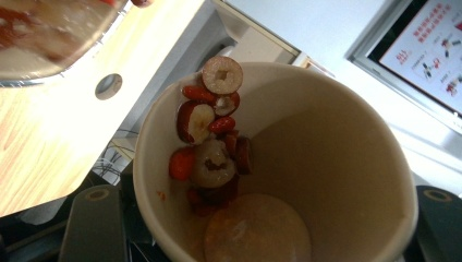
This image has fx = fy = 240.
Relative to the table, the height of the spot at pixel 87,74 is 0.0 inches.
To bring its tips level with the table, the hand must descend 9.3 inches.
